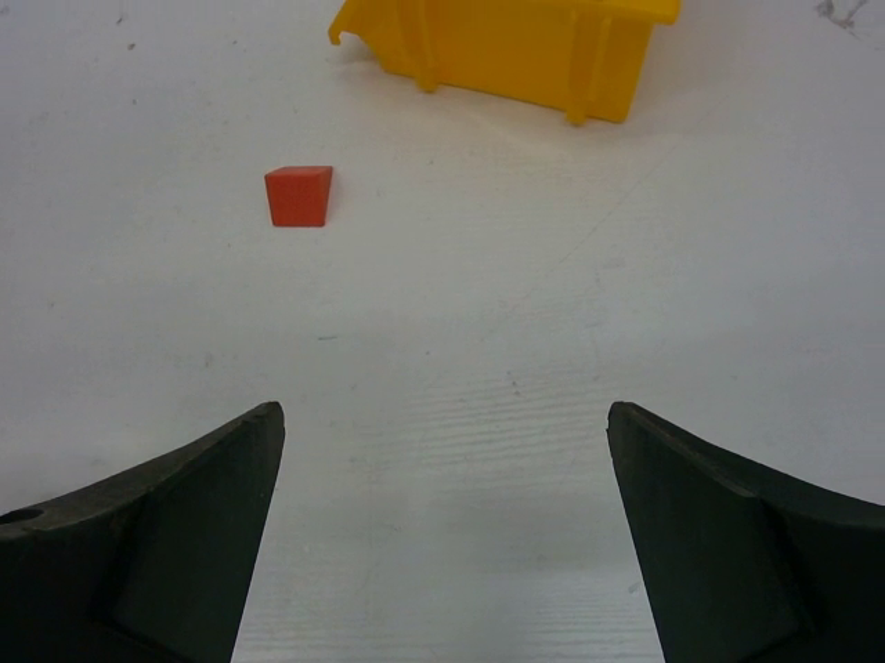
Query: To bring the yellow plastic bin at (512, 42) over to the small red cube at (300, 194), does the robot need to move it down or up in the image?
Result: down
Query: Can you confirm whether the gripper is to the right of the small red cube at (300, 194)?
Result: yep
Query: With the small red cube at (300, 194) as the goal, is the required motion of the yellow plastic bin at (512, 42) to the left or to the right in the image?
Result: left
